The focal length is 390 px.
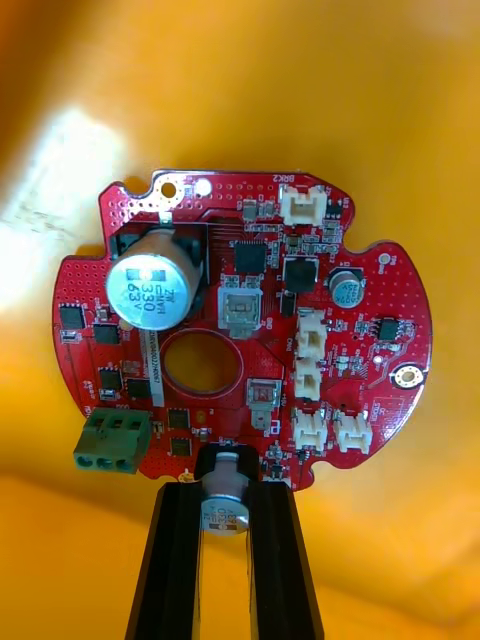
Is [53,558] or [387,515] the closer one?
[53,558]

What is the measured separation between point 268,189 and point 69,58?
4.8 cm

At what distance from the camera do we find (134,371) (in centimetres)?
10.4

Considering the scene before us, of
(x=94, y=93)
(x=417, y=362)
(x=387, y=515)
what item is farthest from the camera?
(x=387, y=515)

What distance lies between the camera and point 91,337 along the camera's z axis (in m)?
0.100

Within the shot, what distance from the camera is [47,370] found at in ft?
0.353

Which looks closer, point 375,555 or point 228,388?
point 228,388

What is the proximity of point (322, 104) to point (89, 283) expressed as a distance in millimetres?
67

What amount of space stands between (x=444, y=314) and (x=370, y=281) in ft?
0.118

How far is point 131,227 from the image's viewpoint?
0.088m

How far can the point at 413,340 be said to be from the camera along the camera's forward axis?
99 millimetres

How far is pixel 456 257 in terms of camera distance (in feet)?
0.349

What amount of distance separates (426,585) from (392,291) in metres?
0.163

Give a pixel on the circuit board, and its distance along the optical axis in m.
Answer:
(245, 330), 0.099 m

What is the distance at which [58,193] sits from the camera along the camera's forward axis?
8.9 centimetres

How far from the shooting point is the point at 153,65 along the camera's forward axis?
0.263 feet

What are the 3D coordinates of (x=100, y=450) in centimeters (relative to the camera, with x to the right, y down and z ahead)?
(-3.2, 3.5, 9.7)

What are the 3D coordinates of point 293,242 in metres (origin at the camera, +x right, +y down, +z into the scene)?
(0.014, -0.015, 0.090)
